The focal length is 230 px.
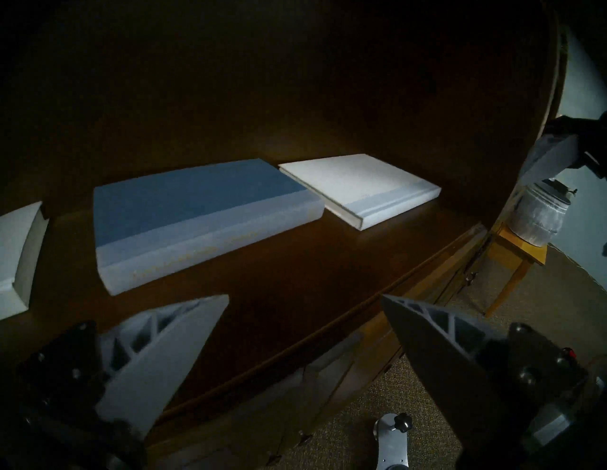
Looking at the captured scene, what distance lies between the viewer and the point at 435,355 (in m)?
0.069

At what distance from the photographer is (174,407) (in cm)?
12.0

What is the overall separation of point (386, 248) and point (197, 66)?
0.325 m

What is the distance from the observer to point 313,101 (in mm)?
380

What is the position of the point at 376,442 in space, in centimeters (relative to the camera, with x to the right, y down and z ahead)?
(24.9, 70.1, 66.7)

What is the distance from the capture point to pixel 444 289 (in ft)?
1.367

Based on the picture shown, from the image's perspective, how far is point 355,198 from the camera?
0.325 m

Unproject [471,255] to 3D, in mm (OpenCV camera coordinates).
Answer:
(303, 35, 386)

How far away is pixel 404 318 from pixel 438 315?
0.047 ft

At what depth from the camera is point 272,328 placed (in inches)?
6.87

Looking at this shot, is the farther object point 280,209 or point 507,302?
point 507,302

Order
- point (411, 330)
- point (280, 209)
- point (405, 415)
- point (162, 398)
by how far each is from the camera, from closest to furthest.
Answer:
1. point (162, 398)
2. point (411, 330)
3. point (280, 209)
4. point (405, 415)

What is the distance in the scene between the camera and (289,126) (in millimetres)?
381

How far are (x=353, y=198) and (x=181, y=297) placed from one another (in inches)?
9.72

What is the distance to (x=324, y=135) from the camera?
0.435 m

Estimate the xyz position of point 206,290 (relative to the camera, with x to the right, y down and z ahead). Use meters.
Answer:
(-0.083, 0.047, 0.193)

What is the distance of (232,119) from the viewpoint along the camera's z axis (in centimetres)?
32.0

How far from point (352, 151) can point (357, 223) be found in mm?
273

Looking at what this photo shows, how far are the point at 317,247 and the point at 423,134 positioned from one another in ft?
1.255

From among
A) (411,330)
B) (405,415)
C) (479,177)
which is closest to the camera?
(411,330)

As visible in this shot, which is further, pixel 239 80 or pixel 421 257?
pixel 239 80

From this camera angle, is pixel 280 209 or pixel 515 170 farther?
pixel 515 170

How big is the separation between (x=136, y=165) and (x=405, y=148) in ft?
1.687
